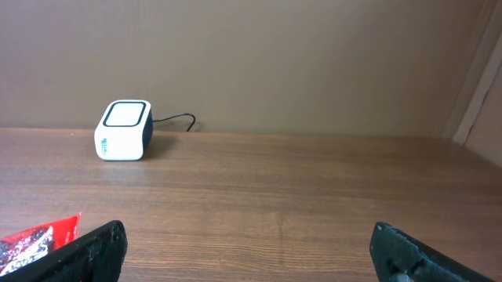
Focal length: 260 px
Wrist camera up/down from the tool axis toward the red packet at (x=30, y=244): down
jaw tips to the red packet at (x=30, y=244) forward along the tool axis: 119 millimetres
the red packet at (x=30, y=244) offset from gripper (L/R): left by 226 millimetres
